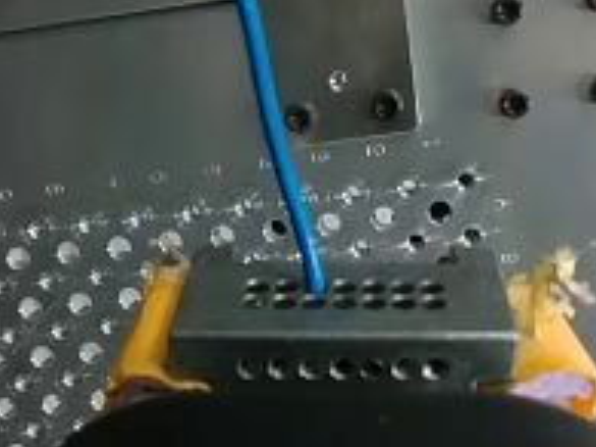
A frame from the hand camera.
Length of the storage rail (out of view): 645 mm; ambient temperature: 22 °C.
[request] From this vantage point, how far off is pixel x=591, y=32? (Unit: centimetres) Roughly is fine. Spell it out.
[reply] Thirty centimetres.
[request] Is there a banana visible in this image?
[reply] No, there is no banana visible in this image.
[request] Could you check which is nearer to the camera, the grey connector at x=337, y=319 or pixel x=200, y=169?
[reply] The grey connector at x=337, y=319.
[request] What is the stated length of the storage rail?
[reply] 645 mm
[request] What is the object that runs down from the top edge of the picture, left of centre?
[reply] It is a blue cable or wire.
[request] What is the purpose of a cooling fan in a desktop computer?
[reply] It moves air through the computer to carry heat away from its components.
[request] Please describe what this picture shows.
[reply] A dark block with rows of holes is positioned between two yellowish-orange pieces above a grey metal surface with many holes, and a blue cable extends from the block to the top of the view.
